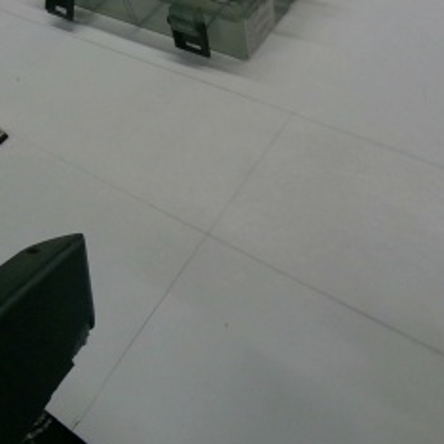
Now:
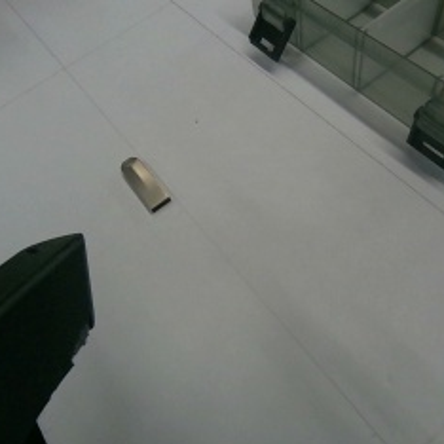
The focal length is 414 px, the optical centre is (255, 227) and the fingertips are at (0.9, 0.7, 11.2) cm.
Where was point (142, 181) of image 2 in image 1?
out of view
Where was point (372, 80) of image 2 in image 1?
[148, 16]
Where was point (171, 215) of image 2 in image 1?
[12, 146]
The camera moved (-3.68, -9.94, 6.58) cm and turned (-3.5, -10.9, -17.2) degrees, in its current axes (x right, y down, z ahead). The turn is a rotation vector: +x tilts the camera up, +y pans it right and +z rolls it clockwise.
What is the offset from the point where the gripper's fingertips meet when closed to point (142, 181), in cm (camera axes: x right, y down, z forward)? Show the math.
In image 1: out of view, so can't triangulate
Estimated depth ~ 22.5 cm
Right of the camera = (x - centre x) * depth / focal length = (142 - 255) * 22.5 / 414 = -6.1 cm
Down from the camera = (y - centre y) * depth / focal length = (181 - 227) * 22.5 / 414 = -2.5 cm
From the fingertips = (right, down, depth) - fingertips = (-6.1, -2.5, 22.5) - (0.9, 0.7, 11.2) = (-7.0, -3.2, 11.3) cm
Between the fingers? no
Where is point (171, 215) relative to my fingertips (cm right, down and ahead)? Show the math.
In image 1: (12, 146)
Lens distortion: small
With the camera's turn undone = (12, 146) rotated by (3.5, 10.9, 17.2) degrees = (139, 74)
Shift in y = 74 - 215 = -141 px
Pixels from centre = 74 - 227 = -153 px
Depth = (focal length * move down - pixels from centre * move ahead) / shift = (414 * (-9.94) - (-153) * 6.58) / (-141) = (-4115.16 - (-1006.74)) / (-141) = -3108.42 / (-141) = 22.0 cm
Right of the camera = (x - centre x) * depth / focal length = (171 - 255) * 22.0 / 414 = -4.5 cm
Down from the camera = (y - centre y) * depth / focal length = (215 - 227) * 22.0 / 414 = -0.6 cm
From the fingertips = (right, down, depth) - fingertips = (-4.5, -0.6, 22.0) - (0.9, 0.7, 11.2) = (-5.4, -1.3, 10.8) cm
Between the fingers? no
